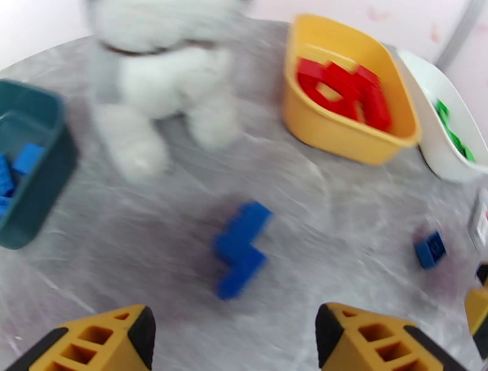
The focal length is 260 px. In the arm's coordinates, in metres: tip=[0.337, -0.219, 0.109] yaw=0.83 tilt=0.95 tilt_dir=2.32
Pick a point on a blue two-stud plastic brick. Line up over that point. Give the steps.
Blue two-stud plastic brick: at (232, 246)
Where the gripper would land: (222, 313)
Gap right in the image ≈ 0.004 m
Gap up in the image ≈ 0.049 m
Image right, in the arm's axes = (cos(yaw), sin(yaw)) = (cos(0.83), sin(0.83)) = (0.675, 0.738)
Image up, in the arm's axes = (-sin(yaw), cos(yaw)) = (-0.738, 0.675)
Move = gap right × image right + gap up × image up = 0.004 × (0.675, 0.738) + 0.049 × (-0.738, 0.675) = (-0.033, 0.036) m
New position = tip + move = (0.337, -0.219) + (-0.033, 0.036) = (0.304, -0.183) m
Length of the move = √((-0.033)² + 0.036²) = 0.049 m
Lined up before moving (within 0.02 m)? 0.049 ≥ 0.02, so no
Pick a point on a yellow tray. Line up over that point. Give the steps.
Yellow tray: at (319, 39)
Where the gripper would land: (222, 313)
Gap right in the image ≈ 0.141 m
Gap up in the image ≈ 0.376 m
Image right, in the arm's axes = (cos(yaw), sin(yaw)) = (cos(0.83), sin(0.83)) = (0.675, 0.738)
Image up, in the arm's axes = (-sin(yaw), cos(yaw)) = (-0.738, 0.675)
Move = gap right × image right + gap up × image up = 0.141 × (0.675, 0.738) + 0.376 × (-0.738, 0.675) = (-0.182, 0.358) m
New position = tip + move = (0.337, -0.219) + (-0.182, 0.358) = (0.155, 0.139) m
Length of the move = √((-0.182)² + 0.358²) = 0.402 m
Lined up before moving (within 0.02 m)? 0.402 ≥ 0.02, so no
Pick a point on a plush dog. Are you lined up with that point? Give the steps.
Plush dog: at (161, 62)
Where the gripper would land: (222, 313)
Gap right in the image ≈ -0.052 m
Gap up in the image ≈ 0.145 m
Image right, in the arm's axes = (cos(yaw), sin(yaw)) = (cos(0.83), sin(0.83)) = (0.675, 0.738)
Image up, in the arm's axes = (-sin(yaw), cos(yaw)) = (-0.738, 0.675)
Move = gap right × image right + gap up × image up = -0.052 × (0.675, 0.738) + 0.145 × (-0.738, 0.675) = (-0.142, 0.059) m
New position = tip + move = (0.337, -0.219) + (-0.142, 0.059) = (0.195, -0.160) m
Length of the move = √((-0.142)² + 0.059²) = 0.154 m
Lined up (within 0.02 m)? 0.154 ≥ 0.02, so no
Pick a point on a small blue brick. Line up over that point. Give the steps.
Small blue brick: at (31, 152)
Where the gripper would land: (222, 313)
Gap right in the image ≈ -0.202 m
Gap up in the image ≈ 0.123 m
Image right, in the arm's axes = (cos(yaw), sin(yaw)) = (cos(0.83), sin(0.83)) = (0.675, 0.738)
Image up, in the arm's axes = (-sin(yaw), cos(yaw)) = (-0.738, 0.675)
Move = gap right × image right + gap up × image up = -0.202 × (0.675, 0.738) + 0.123 × (-0.738, 0.675) = (-0.227, -0.066) m
New position = tip + move = (0.337, -0.219) + (-0.227, -0.066) = (0.110, -0.285) m
Length of the move = √((-0.227)² + (-0.066)²) = 0.236 m
Lined up before moving (within 0.02 m)? 0.236 ≥ 0.02, so no
